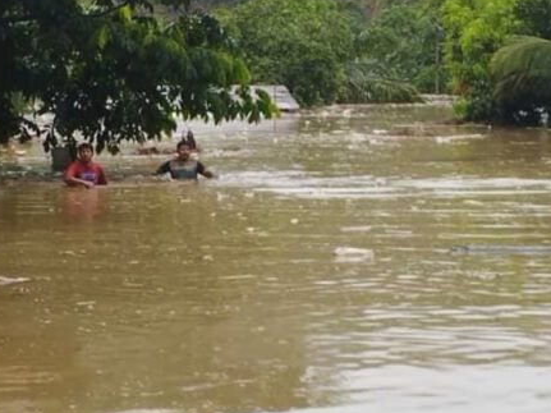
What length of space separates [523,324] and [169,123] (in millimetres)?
14649

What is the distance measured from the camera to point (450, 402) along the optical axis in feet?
22.4

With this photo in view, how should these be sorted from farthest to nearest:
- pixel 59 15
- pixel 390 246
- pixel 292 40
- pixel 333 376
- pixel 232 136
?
pixel 292 40, pixel 232 136, pixel 59 15, pixel 390 246, pixel 333 376

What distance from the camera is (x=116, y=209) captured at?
55.4 feet

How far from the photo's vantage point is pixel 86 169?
65.7 ft

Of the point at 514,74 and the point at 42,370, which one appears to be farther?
the point at 514,74

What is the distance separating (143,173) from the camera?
23.4 metres

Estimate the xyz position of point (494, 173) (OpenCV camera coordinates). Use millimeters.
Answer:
(3356, -511, 23070)

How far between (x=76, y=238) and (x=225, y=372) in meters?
6.39

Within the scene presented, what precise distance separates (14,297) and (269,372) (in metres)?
3.02

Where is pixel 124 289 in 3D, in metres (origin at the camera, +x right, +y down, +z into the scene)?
(-1.04, 0.57, 10.33)

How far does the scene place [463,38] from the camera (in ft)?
161

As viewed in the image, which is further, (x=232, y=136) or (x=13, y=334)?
(x=232, y=136)

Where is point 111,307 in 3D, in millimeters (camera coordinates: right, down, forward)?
(-1037, 640, 9509)

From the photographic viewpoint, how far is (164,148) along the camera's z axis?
32031 millimetres

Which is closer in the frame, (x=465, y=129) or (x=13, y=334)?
(x=13, y=334)

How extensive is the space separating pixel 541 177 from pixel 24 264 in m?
12.0

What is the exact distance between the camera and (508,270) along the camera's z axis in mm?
11178

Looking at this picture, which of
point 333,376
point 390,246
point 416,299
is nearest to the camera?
point 333,376

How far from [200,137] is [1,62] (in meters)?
15.0

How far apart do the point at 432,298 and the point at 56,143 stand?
599 inches

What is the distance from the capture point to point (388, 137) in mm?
36411

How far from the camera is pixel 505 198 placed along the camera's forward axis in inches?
710
